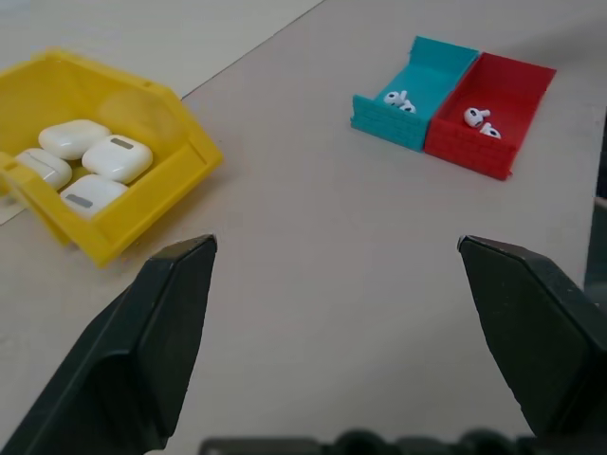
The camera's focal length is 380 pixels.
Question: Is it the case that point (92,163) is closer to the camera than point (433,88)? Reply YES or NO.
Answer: YES.

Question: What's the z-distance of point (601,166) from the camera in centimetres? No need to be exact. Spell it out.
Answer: Thirty-one centimetres.

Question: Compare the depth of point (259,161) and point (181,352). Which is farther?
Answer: Point (259,161).

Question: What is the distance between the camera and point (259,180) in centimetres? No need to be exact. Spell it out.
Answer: Thirty centimetres.

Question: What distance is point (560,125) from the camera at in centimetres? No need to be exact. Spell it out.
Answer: Thirty-four centimetres.

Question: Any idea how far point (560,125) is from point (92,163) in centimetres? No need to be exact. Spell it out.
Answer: Forty-one centimetres.

